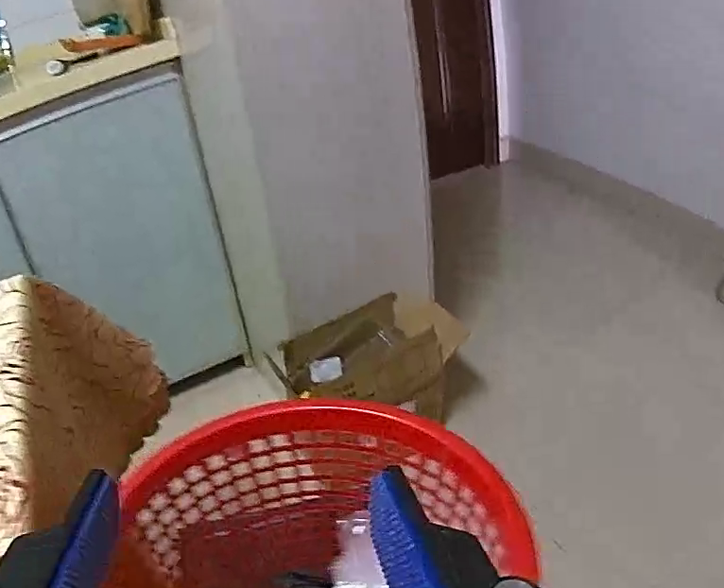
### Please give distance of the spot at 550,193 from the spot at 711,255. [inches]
25.2

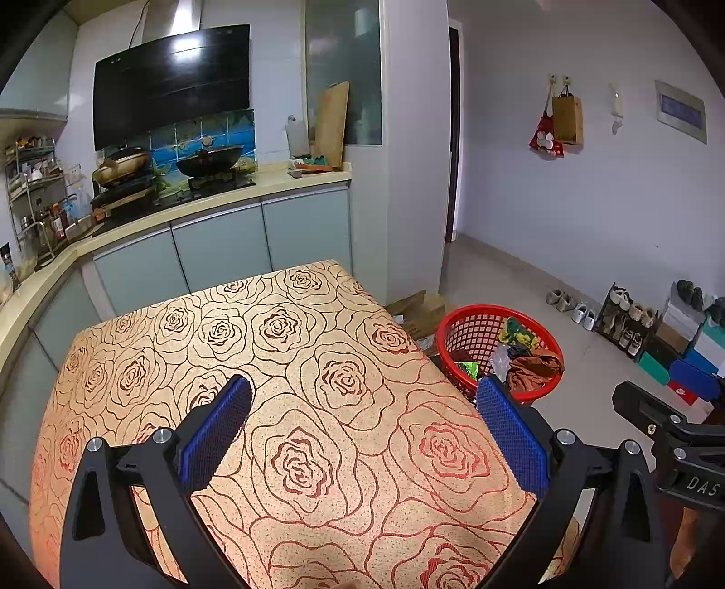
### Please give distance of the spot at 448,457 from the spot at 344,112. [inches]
45.8

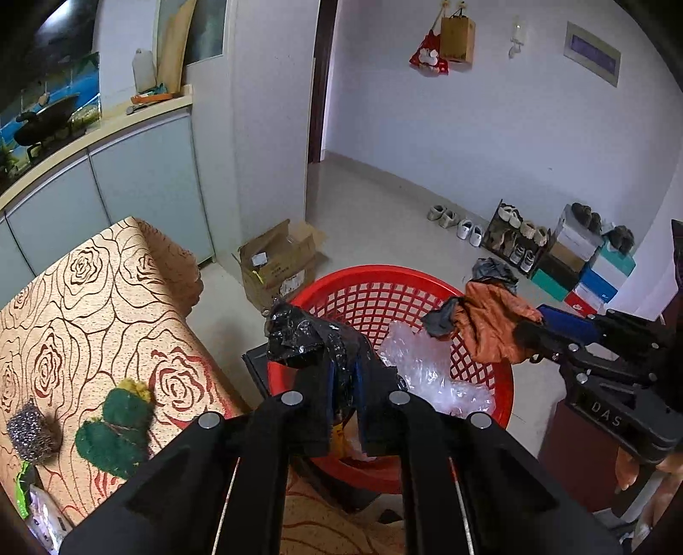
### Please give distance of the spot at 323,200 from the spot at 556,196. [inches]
60.0

